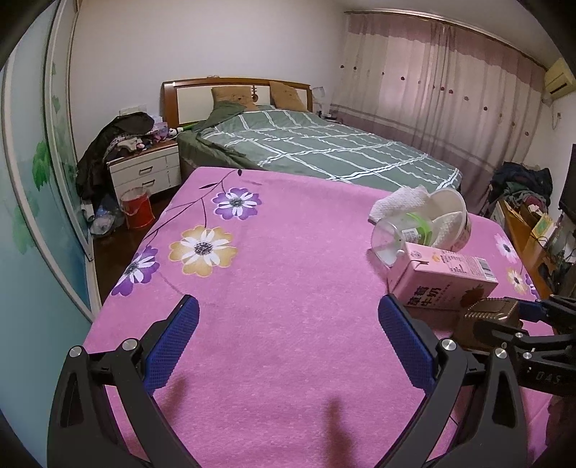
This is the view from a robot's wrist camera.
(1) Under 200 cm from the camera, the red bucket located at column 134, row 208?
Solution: yes
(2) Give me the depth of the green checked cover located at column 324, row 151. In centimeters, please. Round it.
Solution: 124 cm
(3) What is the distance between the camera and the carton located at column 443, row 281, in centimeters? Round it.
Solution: 16 cm
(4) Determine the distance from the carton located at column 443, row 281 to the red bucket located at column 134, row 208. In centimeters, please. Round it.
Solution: 167 cm
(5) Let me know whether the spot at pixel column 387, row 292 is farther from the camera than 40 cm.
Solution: no
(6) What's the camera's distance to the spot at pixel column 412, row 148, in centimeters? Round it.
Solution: 184 cm
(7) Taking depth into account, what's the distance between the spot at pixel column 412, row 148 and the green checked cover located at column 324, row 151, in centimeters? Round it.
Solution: 126 cm
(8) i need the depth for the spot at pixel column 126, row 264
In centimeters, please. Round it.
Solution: 112 cm
